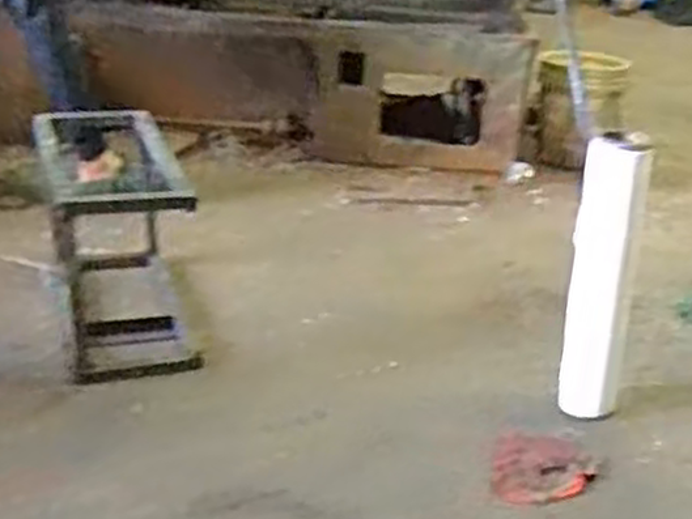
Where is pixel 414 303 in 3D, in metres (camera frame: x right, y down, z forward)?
(0.155, 0.101, 2.173)

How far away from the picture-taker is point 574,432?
1.763m

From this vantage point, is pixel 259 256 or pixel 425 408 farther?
pixel 259 256

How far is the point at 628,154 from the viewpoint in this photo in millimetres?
1597

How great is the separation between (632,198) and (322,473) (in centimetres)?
69.6

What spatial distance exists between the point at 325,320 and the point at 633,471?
2.475ft

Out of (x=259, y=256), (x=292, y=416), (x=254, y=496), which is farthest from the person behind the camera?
(x=259, y=256)

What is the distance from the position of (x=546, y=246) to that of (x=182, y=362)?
41.69 inches

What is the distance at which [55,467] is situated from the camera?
5.381 feet

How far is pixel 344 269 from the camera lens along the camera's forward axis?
7.614 ft

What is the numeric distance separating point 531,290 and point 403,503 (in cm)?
84.2

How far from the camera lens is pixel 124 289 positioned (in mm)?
2105

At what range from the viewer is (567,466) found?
1598 mm

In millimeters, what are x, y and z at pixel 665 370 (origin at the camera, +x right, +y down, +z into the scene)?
(671, 231, 1966)

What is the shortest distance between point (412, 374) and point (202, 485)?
0.505 m

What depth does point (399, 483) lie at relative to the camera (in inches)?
62.42

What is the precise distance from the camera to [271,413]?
176.2 cm

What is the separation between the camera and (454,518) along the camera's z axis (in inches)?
58.86

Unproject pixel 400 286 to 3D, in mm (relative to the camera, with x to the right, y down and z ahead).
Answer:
(130, 66, 2249)

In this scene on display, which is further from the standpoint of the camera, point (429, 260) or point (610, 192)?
point (429, 260)

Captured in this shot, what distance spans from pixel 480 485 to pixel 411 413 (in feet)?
0.810

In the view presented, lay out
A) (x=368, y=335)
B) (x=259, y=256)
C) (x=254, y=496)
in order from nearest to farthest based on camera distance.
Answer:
1. (x=254, y=496)
2. (x=368, y=335)
3. (x=259, y=256)

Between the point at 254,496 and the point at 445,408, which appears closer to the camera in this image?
the point at 254,496
